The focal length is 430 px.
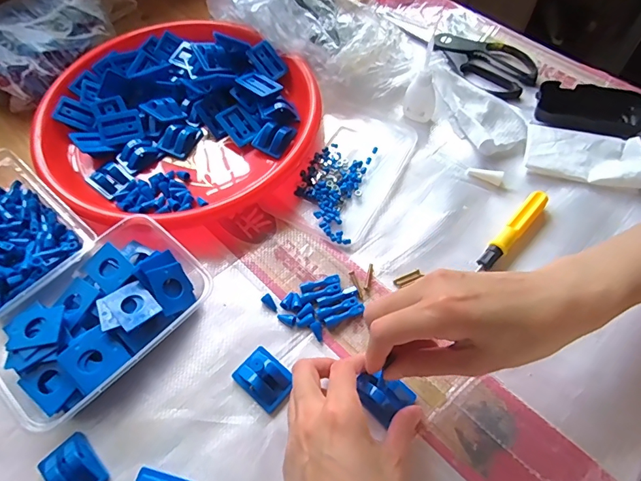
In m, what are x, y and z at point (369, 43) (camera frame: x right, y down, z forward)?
(0.056, -0.224, 0.493)

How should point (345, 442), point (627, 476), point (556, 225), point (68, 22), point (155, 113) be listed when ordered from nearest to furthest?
point (345, 442)
point (627, 476)
point (556, 225)
point (155, 113)
point (68, 22)

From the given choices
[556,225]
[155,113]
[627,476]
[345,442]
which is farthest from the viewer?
[155,113]

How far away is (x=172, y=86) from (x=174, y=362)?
312mm

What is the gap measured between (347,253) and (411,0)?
1.391ft

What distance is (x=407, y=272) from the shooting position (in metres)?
0.40

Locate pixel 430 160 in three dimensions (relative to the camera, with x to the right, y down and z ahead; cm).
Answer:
(11.8, -8.6, 46.8)

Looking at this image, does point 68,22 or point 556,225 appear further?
point 68,22

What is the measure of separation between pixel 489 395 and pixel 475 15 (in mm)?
505

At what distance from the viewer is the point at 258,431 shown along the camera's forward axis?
33.3cm

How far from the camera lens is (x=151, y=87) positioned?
504 millimetres

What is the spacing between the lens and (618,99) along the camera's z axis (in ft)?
1.59

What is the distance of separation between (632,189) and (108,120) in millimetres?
556

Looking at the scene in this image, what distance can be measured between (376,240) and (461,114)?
187 mm

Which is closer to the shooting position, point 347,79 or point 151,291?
point 151,291

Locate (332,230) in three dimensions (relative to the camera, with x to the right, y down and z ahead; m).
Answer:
(0.011, -0.010, 0.418)

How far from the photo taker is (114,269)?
1.224ft

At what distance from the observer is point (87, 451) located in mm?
324

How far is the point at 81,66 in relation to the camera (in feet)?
1.67

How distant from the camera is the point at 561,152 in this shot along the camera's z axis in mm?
455

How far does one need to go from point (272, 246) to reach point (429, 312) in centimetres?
19.8

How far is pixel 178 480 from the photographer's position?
0.31 meters

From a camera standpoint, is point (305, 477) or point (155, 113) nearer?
point (305, 477)
